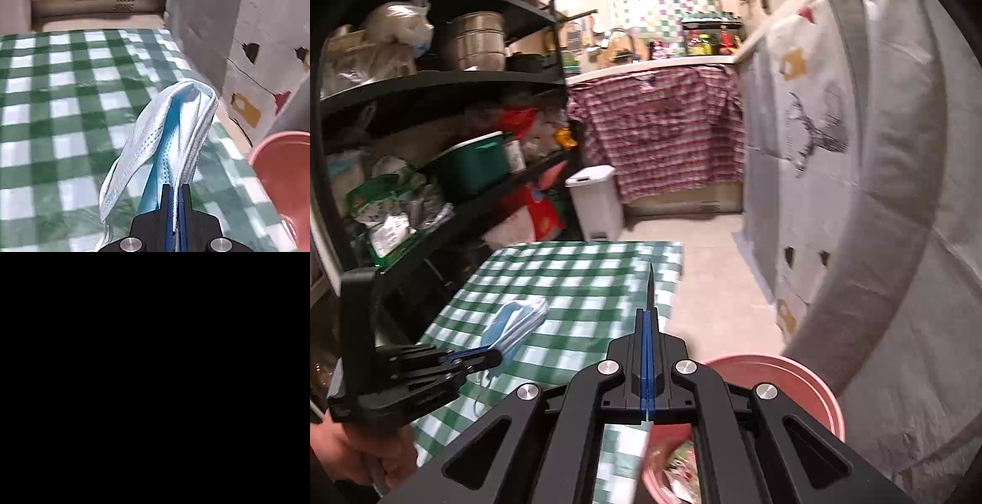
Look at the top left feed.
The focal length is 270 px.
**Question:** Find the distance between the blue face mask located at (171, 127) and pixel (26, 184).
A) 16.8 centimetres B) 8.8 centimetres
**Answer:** A

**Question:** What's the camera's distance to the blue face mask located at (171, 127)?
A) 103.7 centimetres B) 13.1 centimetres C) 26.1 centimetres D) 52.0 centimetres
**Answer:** B

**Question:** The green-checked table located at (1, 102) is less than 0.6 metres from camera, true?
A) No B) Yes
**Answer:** B

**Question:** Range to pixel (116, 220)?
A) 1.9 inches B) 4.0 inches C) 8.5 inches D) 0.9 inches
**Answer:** C

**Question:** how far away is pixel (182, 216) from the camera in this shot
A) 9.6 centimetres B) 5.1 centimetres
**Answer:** A

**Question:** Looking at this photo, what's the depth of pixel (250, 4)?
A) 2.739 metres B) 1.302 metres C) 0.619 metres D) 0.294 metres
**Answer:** C

